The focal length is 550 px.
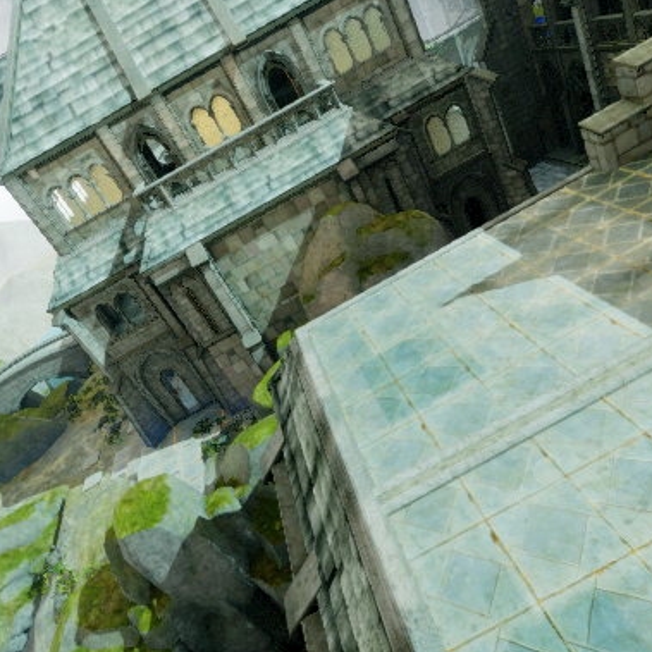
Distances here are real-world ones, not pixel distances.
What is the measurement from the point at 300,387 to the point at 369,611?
4.73 m

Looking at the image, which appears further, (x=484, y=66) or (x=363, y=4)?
(x=484, y=66)

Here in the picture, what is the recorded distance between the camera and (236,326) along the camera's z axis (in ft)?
76.9

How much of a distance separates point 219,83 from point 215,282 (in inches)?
335

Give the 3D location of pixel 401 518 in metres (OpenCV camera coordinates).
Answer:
(0.90, 2.28, 6.65)

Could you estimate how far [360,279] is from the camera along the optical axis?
20.9 metres

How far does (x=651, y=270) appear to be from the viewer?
26.5ft

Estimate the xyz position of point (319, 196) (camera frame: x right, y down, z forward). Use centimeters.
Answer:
(-31, -538, 2260)

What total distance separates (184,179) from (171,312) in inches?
252

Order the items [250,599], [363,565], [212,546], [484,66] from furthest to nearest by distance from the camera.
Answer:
1. [484,66]
2. [250,599]
3. [212,546]
4. [363,565]

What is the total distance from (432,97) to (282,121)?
270 inches

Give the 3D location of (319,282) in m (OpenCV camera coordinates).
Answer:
(-0.29, -1.70, 21.18)

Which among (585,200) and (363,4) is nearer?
(585,200)

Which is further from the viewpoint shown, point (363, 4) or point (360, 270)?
point (363, 4)

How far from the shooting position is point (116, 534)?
51.2 feet

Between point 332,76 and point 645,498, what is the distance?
22.4m

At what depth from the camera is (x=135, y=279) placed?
24360 mm

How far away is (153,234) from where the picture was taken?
22261 mm

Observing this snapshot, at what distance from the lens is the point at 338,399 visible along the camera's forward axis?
9.04m

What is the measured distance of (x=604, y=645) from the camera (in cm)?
472

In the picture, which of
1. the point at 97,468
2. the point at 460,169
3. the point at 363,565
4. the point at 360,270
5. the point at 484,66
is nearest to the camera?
the point at 363,565

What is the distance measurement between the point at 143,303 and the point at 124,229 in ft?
11.3

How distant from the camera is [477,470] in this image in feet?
22.0
